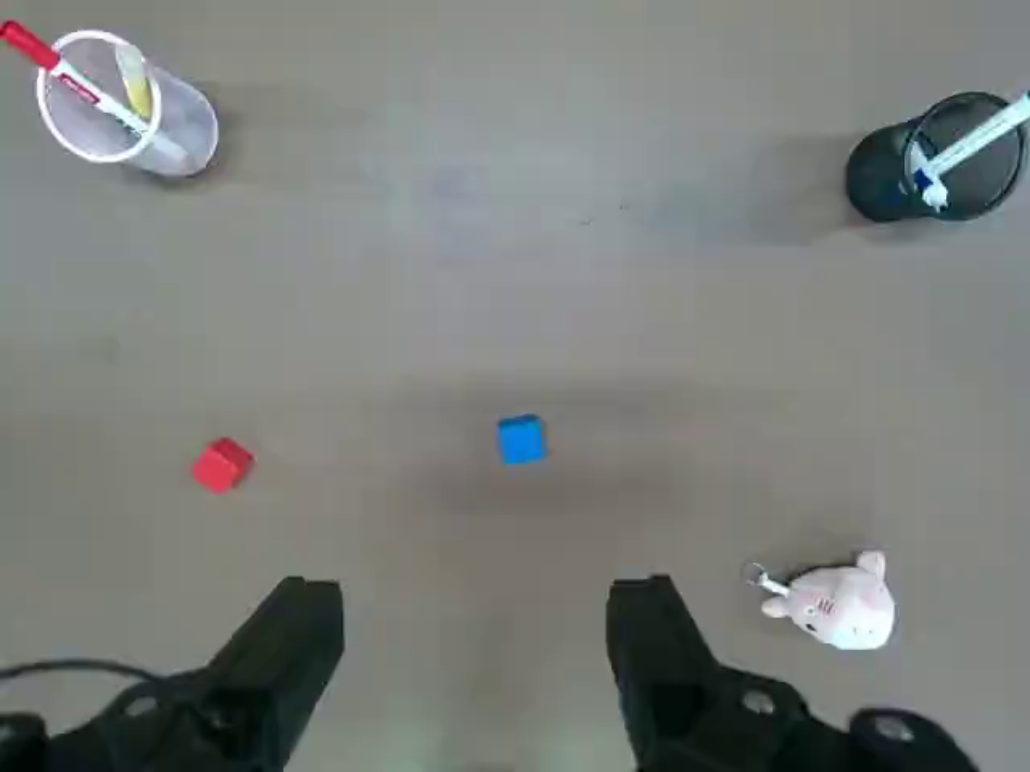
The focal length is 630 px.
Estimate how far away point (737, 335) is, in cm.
57.9
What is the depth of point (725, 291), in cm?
57.1
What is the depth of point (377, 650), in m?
0.642
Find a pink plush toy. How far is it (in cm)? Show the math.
Location: (829, 603)
Opposite edges: (764, 613), (892, 596)
Size in the image = √((892 - 764)² + (613 - 596)²) = 129 px
Physical size ≈ 11.6 cm
Depth = focal length · physical size / size in the image = 630 · 11.6 / 129 = 56.7 cm
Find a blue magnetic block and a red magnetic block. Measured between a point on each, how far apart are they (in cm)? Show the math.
Blue magnetic block: at (520, 439), depth ≈ 56.6 cm
Red magnetic block: at (221, 465), depth ≈ 56.8 cm
Gap across the image ≈ 27.5 cm
Depth gap = 56.8 - 56.6 = 0.2 cm
Total distance = √(gap across the image² + depth gap²) = √(27.5² + 0.2²) = 27.5 cm
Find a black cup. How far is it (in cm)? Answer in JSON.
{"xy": [934, 158], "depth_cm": 46.7}
